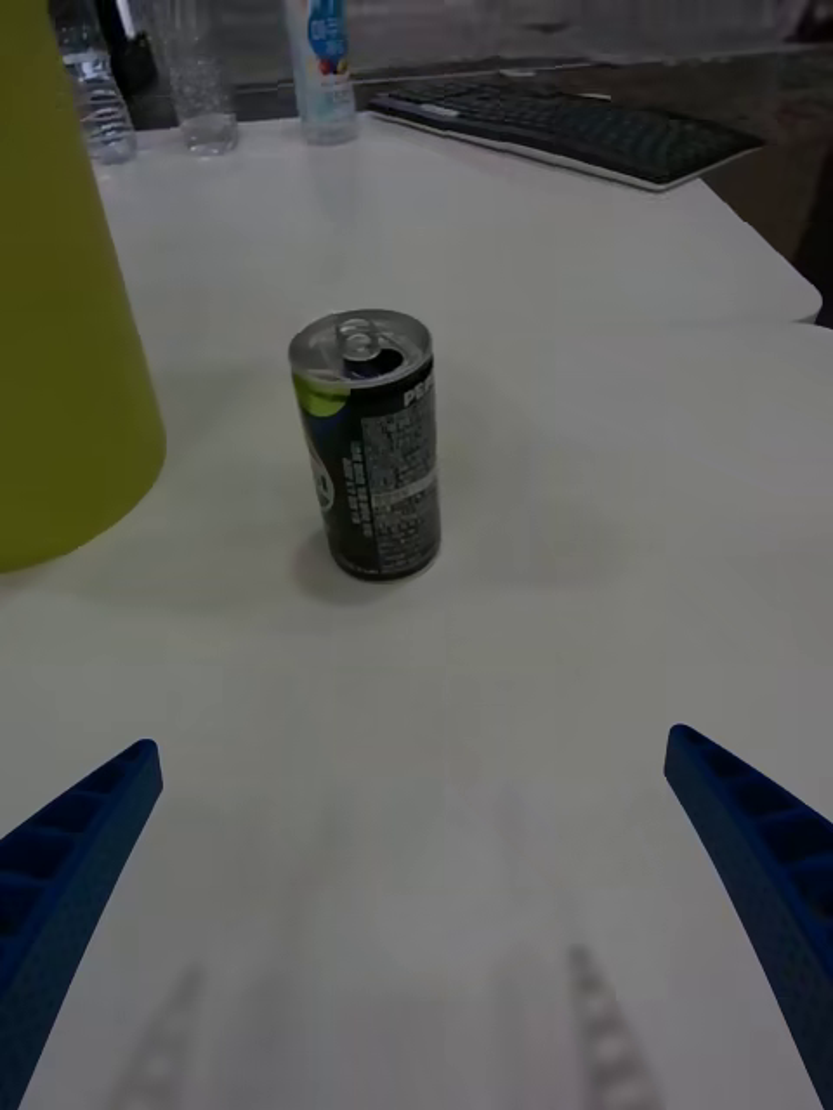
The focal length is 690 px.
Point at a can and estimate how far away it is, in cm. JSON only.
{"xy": [367, 446], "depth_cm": 24.7}
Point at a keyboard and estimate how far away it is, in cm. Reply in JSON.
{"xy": [557, 130], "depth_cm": 67.6}
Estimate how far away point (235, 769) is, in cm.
24.3
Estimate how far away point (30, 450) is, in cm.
28.5
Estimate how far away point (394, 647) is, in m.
0.276
